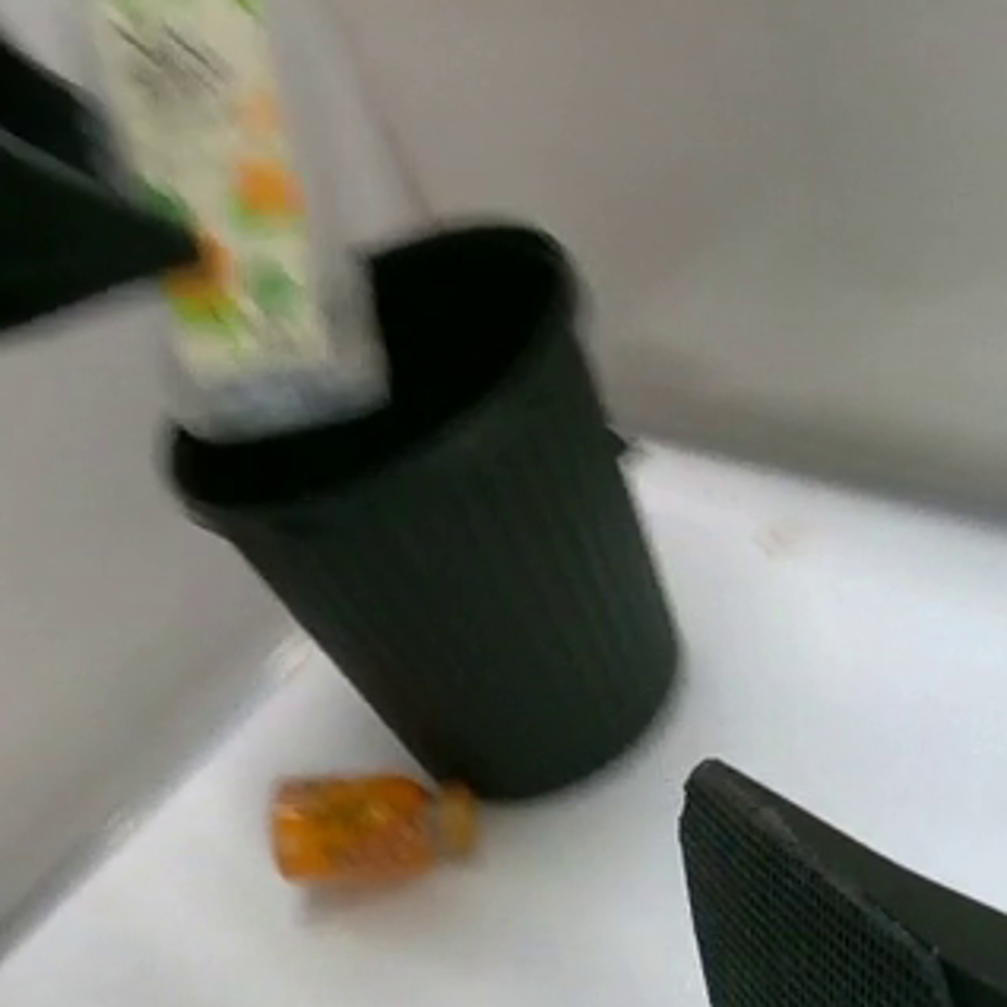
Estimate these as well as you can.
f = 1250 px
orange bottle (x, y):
<365, 821>
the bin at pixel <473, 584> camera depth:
62.6 centimeters.
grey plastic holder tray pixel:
Grey plastic holder tray not visible.
